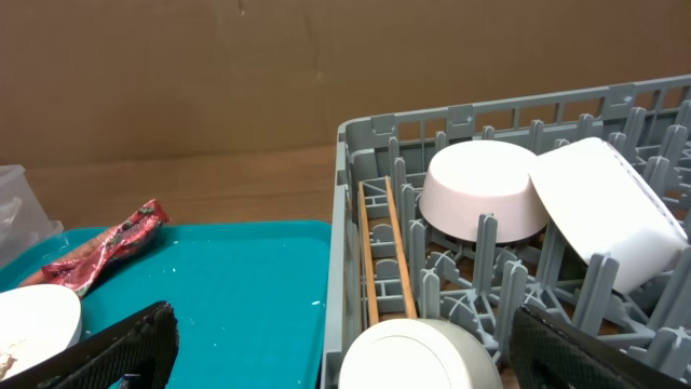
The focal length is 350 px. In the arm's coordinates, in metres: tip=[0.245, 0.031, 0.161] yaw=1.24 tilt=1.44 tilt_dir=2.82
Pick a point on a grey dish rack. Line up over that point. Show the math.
Grey dish rack: pixel (639, 115)
Going straight down, the gripper lands: below the image
Offset right in the image ~ 0.315 m
Offset up in the image ~ 0.306 m
Image right, in the arm's axes = (cos(yaw), sin(yaw)) = (cos(1.24), sin(1.24)) = (0.325, 0.946)
Image up, in the arm's axes = (-sin(yaw), cos(yaw)) = (-0.946, 0.325)
Move = offset right * image right + offset up * image up = 0.315 * (0.325, 0.946) + 0.306 * (-0.946, 0.325) = (-0.187, 0.397) m
New position = tip + move = (0.245, 0.031) + (-0.187, 0.397) = (0.058, 0.428) m
Distance to move = sqrt((-0.187)**2 + 0.397**2) = 0.439 m
Lined up already (within 0.02 m)? 0.439 >= 0.02, so no
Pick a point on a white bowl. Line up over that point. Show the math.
White bowl: pixel (615, 220)
Going straight down, the gripper lands: below the image
Offset right in the image ~ 0.162 m
Offset up in the image ~ 0.112 m
Image right, in the arm's axes = (cos(yaw), sin(yaw)) = (cos(1.24), sin(1.24)) = (0.325, 0.946)
Image up, in the arm's axes = (-sin(yaw), cos(yaw)) = (-0.946, 0.325)
Move = offset right * image right + offset up * image up = 0.162 * (0.325, 0.946) + 0.112 * (-0.946, 0.325) = (-0.053, 0.190) m
New position = tip + move = (0.245, 0.031) + (-0.053, 0.190) = (0.192, 0.221) m
Distance to move = sqrt((-0.053)**2 + 0.190**2) = 0.197 m
Lined up already (within 0.02 m)? 0.197 >= 0.02, so no
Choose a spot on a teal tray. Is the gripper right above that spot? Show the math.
Teal tray: pixel (239, 275)
Going straight down, the gripper lands: below the image
Offset right in the image ~ -0.133 m
Offset up in the image ~ 0.205 m
Image right, in the arm's axes = (cos(yaw), sin(yaw)) = (cos(1.24), sin(1.24)) = (0.325, 0.946)
Image up, in the arm's axes = (-sin(yaw), cos(yaw)) = (-0.946, 0.325)
Move = offset right * image right + offset up * image up = -0.133 * (0.325, 0.946) + 0.205 * (-0.946, 0.325) = (-0.237, -0.059) m
New position = tip + move = (0.245, 0.031) + (-0.237, -0.059) = (0.008, -0.028) m
Distance to move = sqrt((-0.237)**2 + (-0.059)**2) = 0.244 m
Lined up (within 0.02 m)? 0.244 >= 0.02, so no
